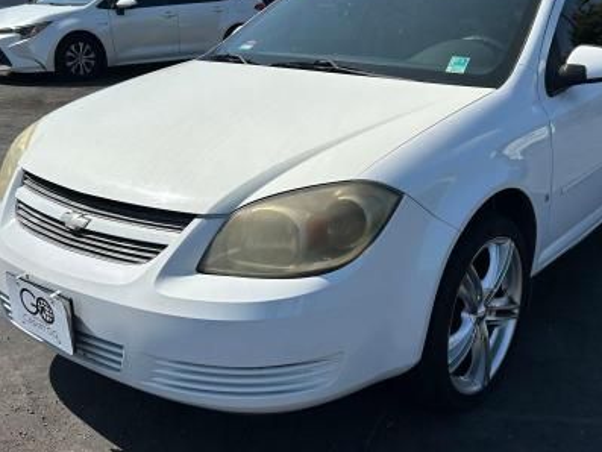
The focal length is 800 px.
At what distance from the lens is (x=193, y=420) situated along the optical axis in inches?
114

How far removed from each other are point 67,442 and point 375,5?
7.35ft

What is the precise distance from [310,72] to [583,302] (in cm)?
174

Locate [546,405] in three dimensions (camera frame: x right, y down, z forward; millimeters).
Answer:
(910, 664, 2973)

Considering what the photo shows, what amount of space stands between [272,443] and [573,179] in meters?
1.65

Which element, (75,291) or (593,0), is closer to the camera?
(75,291)

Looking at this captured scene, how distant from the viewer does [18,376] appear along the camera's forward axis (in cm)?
322

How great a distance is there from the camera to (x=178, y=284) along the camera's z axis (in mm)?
2270

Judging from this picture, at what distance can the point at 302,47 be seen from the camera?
3598 mm

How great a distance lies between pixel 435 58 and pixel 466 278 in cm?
99

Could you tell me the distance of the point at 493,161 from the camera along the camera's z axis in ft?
8.81

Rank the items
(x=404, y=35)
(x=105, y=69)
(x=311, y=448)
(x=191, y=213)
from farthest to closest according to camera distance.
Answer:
(x=105, y=69)
(x=404, y=35)
(x=311, y=448)
(x=191, y=213)

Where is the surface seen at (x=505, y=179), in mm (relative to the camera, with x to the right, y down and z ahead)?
(709, -160, 2739)

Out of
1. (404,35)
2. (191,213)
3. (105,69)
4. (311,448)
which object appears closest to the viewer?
(191,213)

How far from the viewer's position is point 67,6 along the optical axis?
33.9ft

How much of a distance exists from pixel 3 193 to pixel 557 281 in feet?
8.75

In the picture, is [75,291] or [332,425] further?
[332,425]

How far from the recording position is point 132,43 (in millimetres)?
10774

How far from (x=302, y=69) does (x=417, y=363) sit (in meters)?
1.42

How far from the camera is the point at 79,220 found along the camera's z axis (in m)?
2.50

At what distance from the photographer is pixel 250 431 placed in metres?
2.83

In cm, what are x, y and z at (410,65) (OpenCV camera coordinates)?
(45, -65, 322)
